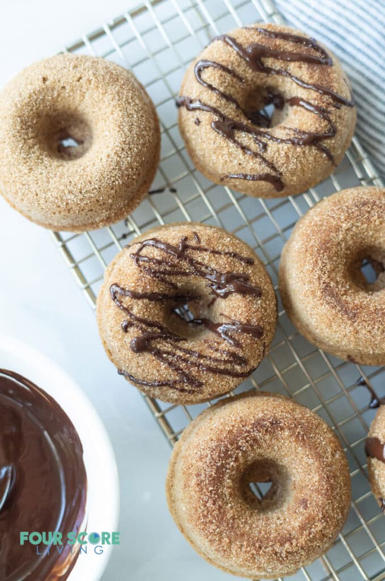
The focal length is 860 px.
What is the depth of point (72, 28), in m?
0.418
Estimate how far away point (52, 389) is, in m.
0.343
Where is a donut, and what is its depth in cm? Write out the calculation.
Pixel: (258, 459)
Opposite edges: (199, 414), (317, 555)
Size in the image = √((317 - 199)² + (555 - 414)²) = 184 px
Actual size ≈ 7.9 cm
Distance from the camera = focal length · actual size / size in the image = 860 · 7.9 / 184 = 36.9 cm
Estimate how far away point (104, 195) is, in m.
0.377
